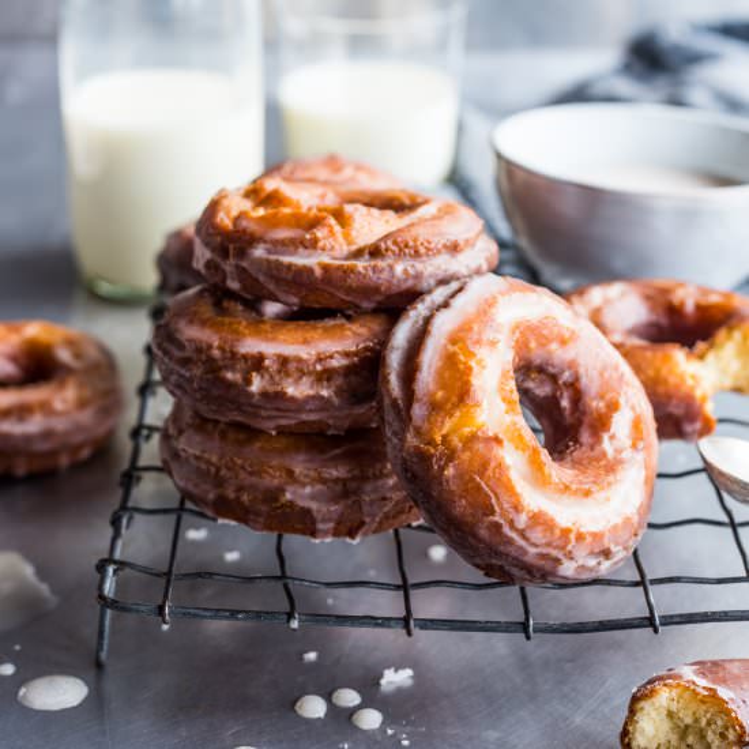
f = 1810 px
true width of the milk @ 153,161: 7 cm
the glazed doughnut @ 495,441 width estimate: 9 cm
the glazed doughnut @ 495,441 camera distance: 47 cm
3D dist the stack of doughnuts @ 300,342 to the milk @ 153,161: 25 cm
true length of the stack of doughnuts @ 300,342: 11 cm
